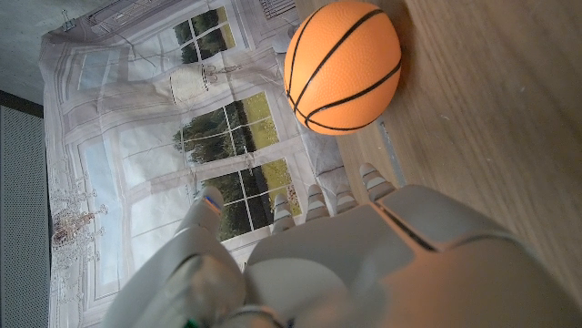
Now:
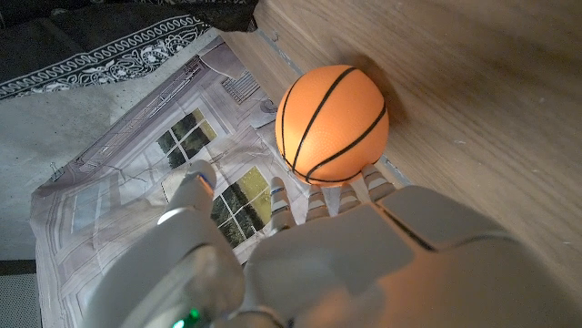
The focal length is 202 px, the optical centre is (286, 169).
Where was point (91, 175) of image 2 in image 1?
[102, 39]
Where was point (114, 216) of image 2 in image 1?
[119, 88]
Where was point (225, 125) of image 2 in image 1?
[247, 37]
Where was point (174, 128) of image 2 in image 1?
[194, 20]
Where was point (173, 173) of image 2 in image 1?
[183, 68]
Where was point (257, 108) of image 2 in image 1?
[285, 31]
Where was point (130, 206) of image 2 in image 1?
[136, 85]
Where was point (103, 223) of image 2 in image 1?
[108, 91]
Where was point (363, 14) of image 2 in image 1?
out of view
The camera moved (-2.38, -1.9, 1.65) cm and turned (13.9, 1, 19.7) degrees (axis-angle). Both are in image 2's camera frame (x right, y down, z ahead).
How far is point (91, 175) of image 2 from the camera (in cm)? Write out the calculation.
In image 1: (102, 39)
Lens distortion: small, but non-square pixels can throw off triangulation
Estimated depth ~ 75.5 cm
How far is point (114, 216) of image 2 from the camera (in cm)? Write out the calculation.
In image 1: (119, 88)
Lens distortion: small, but non-square pixels can throw off triangulation
Estimated depth ~ 60.8 cm
